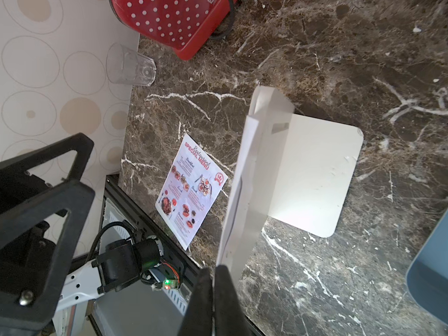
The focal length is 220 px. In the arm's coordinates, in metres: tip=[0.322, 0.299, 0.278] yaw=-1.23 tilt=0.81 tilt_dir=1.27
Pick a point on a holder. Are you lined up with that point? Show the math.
Holder: at (319, 175)
Spot straight below the gripper: (340, 191)
Gap right in the picture ≈ -0.025 m
Gap up in the picture ≈ 0.019 m
Picture right, in the arm's axes = (cos(yaw), sin(yaw)) = (cos(-1.23), sin(-1.23)) = (0.334, -0.942)
Picture up, in the arm's axes = (-sin(yaw), cos(yaw)) = (0.942, 0.334)
Move = gap right × picture right + gap up × picture up = -0.025 × (0.334, -0.942) + 0.019 × (0.942, 0.334) = (0.010, 0.030) m
Goal = tip + move = (0.322, 0.299) + (0.010, 0.030) = (0.332, 0.329) m
Length of the move = √(0.010² + 0.030²) = 0.032 m
Lined up (within 0.02 m)? 0.032 ≥ 0.02, so no
